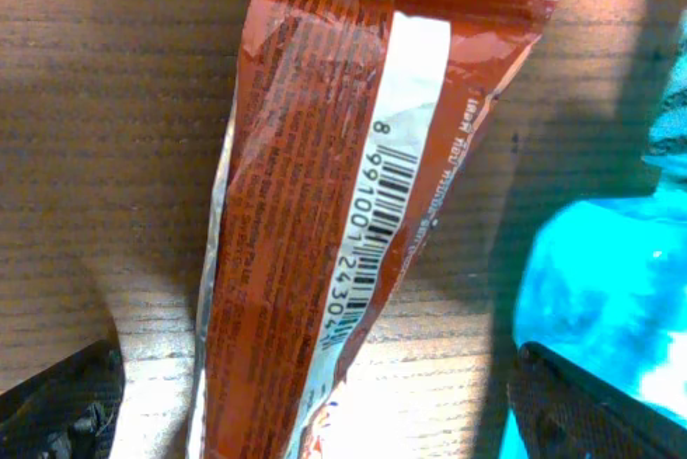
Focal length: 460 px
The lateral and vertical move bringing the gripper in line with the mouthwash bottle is six centimetres right and two centimetres up.
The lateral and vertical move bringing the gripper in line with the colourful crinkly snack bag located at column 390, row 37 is one centimetre right and seven centimetres up.
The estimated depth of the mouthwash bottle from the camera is eight centimetres.
